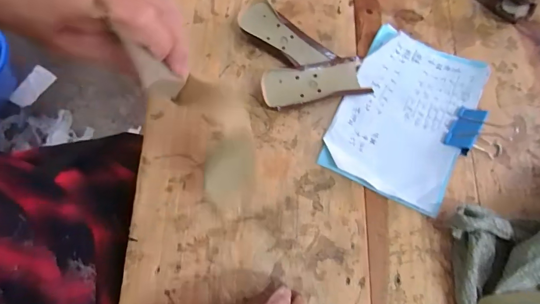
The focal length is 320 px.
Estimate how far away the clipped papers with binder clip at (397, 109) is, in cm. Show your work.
Endpoints: (431, 47), (374, 191)
Physical span: about 17.0 cm
Span in the image = sqrt((431 - 374)^2 + (191 - 47)^2) = 155 px
Distance from the camera = focal length * physical span / span in the image = 320 * 17.0 / 155 = 35.1 cm
